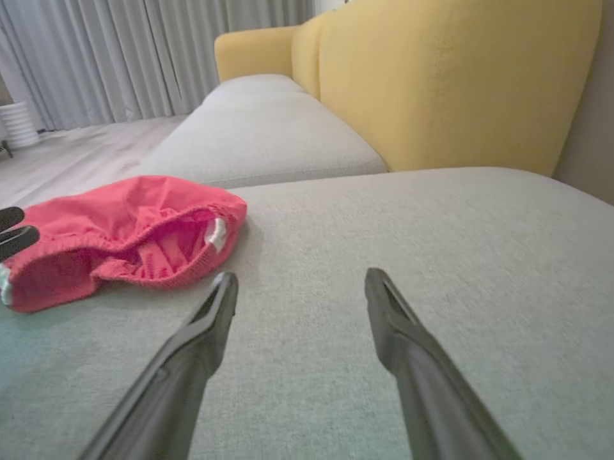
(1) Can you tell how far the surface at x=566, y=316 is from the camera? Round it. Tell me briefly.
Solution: Approximately 0.21 m.
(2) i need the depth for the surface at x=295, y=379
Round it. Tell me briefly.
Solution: 0.18 m.
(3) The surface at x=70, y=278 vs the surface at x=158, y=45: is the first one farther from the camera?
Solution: nope
